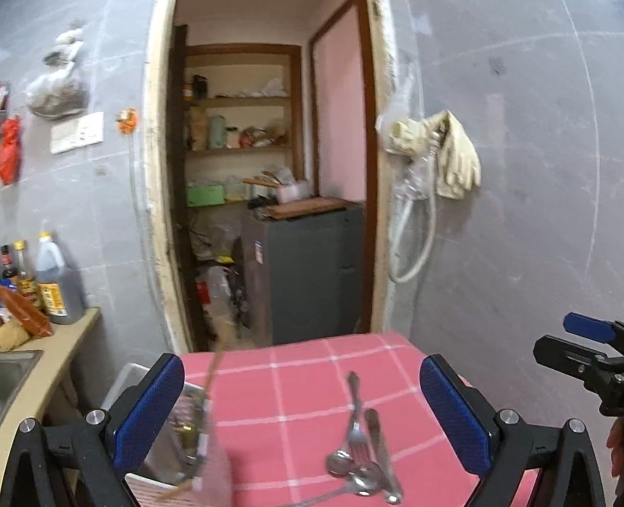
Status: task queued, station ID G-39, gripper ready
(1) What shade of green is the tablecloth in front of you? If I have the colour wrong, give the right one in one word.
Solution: Pink
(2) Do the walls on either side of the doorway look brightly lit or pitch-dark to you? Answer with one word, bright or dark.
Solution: Bright
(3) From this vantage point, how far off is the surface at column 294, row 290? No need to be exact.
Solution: 1260 mm.
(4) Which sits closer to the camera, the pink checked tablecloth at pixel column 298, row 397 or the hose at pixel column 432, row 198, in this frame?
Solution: The pink checked tablecloth.
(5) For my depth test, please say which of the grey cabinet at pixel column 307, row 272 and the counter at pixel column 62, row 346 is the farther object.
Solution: The grey cabinet.
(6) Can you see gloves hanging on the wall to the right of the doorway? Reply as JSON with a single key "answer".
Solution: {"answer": "yes"}
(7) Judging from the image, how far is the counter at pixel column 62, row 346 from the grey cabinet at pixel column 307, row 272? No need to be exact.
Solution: 999 mm.
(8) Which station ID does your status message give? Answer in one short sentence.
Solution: The station ID is G-39.
